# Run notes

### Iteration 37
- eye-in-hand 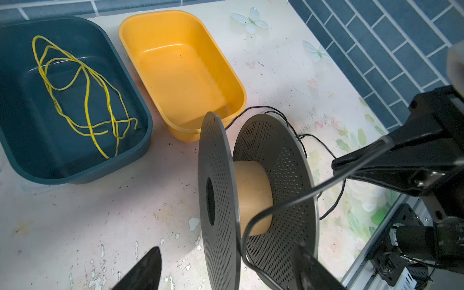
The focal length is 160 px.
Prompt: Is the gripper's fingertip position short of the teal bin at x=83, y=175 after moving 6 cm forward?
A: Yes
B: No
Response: A

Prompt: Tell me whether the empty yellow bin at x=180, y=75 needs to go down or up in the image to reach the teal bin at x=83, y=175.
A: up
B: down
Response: B

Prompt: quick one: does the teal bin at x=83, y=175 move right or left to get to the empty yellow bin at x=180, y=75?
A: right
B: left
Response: A


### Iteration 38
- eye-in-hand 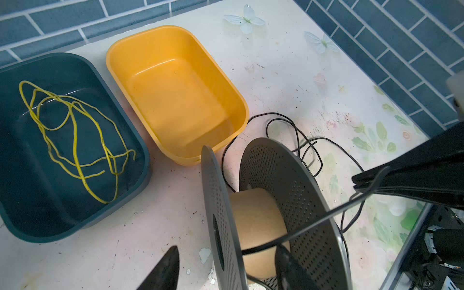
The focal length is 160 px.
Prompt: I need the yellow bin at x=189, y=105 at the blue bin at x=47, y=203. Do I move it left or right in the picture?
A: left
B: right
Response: A

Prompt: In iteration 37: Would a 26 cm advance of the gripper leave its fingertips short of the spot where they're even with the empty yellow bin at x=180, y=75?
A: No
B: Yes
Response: B

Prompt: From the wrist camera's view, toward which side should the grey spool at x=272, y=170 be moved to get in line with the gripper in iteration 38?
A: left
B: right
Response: A

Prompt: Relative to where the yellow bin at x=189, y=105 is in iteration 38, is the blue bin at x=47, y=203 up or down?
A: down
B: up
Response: A

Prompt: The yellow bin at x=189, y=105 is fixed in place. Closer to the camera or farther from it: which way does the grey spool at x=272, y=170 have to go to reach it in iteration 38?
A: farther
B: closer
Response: A

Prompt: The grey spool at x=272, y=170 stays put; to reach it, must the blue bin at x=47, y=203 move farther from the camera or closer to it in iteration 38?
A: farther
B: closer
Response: B

